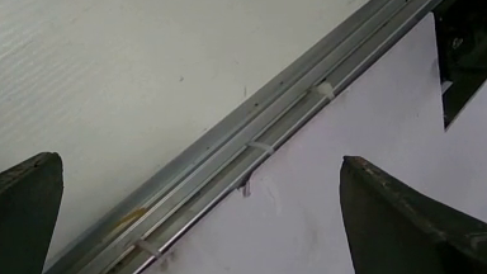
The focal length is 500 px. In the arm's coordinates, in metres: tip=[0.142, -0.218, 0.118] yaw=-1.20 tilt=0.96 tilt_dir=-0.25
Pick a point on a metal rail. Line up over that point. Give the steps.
Metal rail: at (165, 207)
Going straight down, the gripper lands at: (59, 119)
Gap right in the picture ≈ 0.058 m
Gap up in the picture ≈ -0.057 m
Picture right, in the arm's axes = (cos(yaw), sin(yaw)) = (cos(-1.20), sin(-1.20)) = (0.362, -0.932)
Picture up, in the arm's axes = (-sin(yaw), cos(yaw)) = (0.932, 0.362)
Move = gap right × picture right + gap up × picture up = 0.058 × (0.362, -0.932) + (-0.057) × (0.932, 0.362) = (-0.032, -0.075) m
Target = tip + move = (0.142, -0.218) + (-0.032, -0.075) = (0.110, -0.293) m
Distance to move = √((-0.032)² + (-0.075)²) = 0.082 m
Lined up already (within 0.02 m)? 0.082 ≥ 0.02, so no
